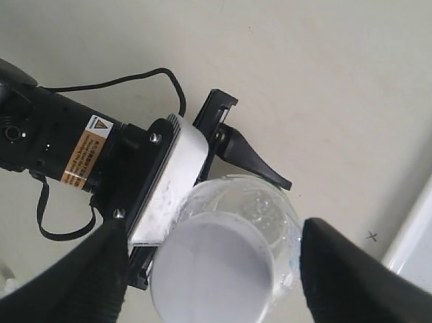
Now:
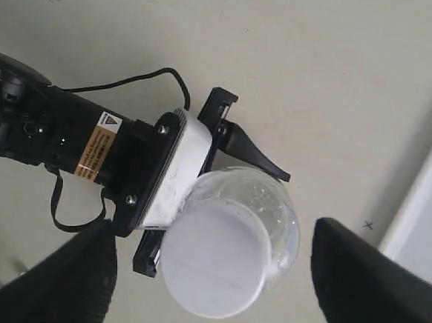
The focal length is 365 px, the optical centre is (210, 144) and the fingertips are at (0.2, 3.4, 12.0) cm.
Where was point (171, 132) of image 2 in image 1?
[163, 140]
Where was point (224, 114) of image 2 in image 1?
[223, 118]
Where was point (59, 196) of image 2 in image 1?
[45, 204]
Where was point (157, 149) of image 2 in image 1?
[149, 157]
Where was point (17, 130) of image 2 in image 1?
out of view
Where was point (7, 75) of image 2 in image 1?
out of view
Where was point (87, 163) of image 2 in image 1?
[75, 170]
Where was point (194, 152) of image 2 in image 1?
[188, 162]
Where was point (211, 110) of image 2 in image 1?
[208, 114]
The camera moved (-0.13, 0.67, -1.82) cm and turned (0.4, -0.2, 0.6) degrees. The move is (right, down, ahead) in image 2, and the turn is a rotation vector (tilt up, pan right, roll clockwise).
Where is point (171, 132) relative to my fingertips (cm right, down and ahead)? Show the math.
Match in image 1: (163, 140)
Lens distortion: small
Without the rotation = (163, 140) rotated by (-0.4, 0.2, -0.6) degrees = (164, 143)
Shift in y = 143 - 132 = 11 px
Pixels from centre = 143 - 144 = -1 px
Depth = (focal length × move down - pixels from centre × move ahead) / shift = (365 × 0.67 - (-1) × (-1.82)) / 11 = (244.55 - 1.82) / 11 = 242.73 / 11 = 22.1 cm
Right of the camera = (x - centre x) × depth / focal length = (171 - 210) × 22.1 / 365 = -2.4 cm
Down from the camera = (y - centre y) × depth / focal length = (132 - 144) × 22.1 / 365 = -0.7 cm
Offset = (right, down, depth) - fingertips = (-2.4, -0.7, 22.1) - (0.2, 3.4, 12.0) = (-2.6, -4.1, 10.1) cm
Would closing now pinch that exact spot? no
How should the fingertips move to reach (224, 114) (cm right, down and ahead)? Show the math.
Match in image 1: (223, 118)
Lens distortion: small
Without the rotation = (223, 118) rotated by (-0.4, 0.2, -0.6) degrees = (224, 120)
Shift in y = 120 - 114 = 6 px, too small to triangulate
Depth ≈ 30.4 cm
Right of the camera = (x - centre x) × depth / focal length = (224 - 210) × 30.4 / 365 = 1.2 cm
Down from the camera = (y - centre y) × depth / focal length = (114 - 144) × 30.4 / 365 = -2.5 cm
Offset = (right, down, depth) - fingertips = (1.2, -2.5, 30.4) - (0.2, 3.4, 12.0) = (1.0, -5.9, 18.4) cm
Would closing now pinch that exact spot? no
